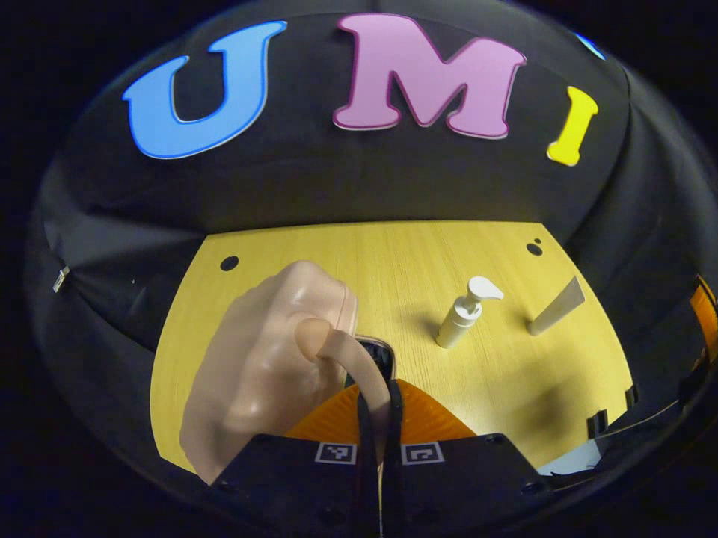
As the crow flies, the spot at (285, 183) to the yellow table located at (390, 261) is 12.3 inches.
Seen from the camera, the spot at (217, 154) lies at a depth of 14.7 inches.
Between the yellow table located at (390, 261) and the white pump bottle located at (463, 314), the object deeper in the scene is the yellow table.
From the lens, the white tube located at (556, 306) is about 12.9 inches away.
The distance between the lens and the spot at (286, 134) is 14.5 inches.
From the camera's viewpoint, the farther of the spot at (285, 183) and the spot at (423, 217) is the spot at (423, 217).
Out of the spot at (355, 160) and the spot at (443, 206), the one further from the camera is the spot at (443, 206).
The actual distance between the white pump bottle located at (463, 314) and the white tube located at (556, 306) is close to 8.2 inches.
